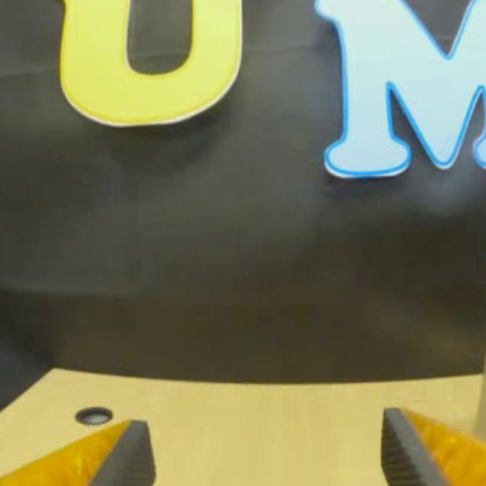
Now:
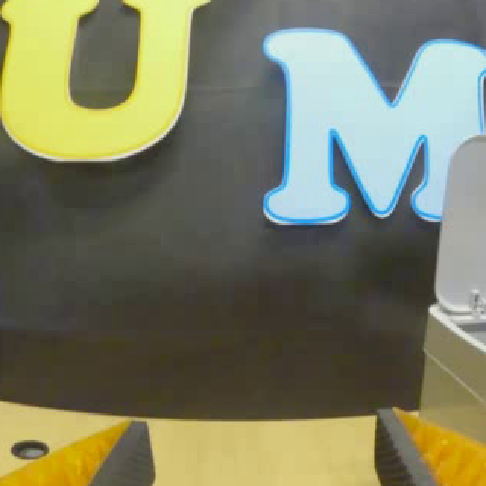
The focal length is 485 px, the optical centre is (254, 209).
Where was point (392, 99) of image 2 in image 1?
[447, 51]
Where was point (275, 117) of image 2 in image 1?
[332, 73]
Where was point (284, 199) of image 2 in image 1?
[345, 153]
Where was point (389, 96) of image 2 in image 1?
[444, 48]
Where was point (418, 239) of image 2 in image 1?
[482, 189]
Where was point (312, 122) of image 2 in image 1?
[368, 75]
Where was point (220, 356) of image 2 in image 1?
[288, 315]
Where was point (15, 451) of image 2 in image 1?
[80, 418]
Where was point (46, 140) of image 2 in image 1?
[107, 107]
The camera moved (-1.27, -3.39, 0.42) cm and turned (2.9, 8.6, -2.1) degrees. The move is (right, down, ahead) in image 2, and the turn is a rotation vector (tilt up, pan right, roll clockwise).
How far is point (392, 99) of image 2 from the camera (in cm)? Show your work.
In image 1: (447, 51)
Lens distortion: too large to triangulate
Depth ~ 71.9 cm
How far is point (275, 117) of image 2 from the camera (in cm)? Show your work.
In image 1: (332, 73)
Lens distortion: too large to triangulate
Depth ~ 70.8 cm
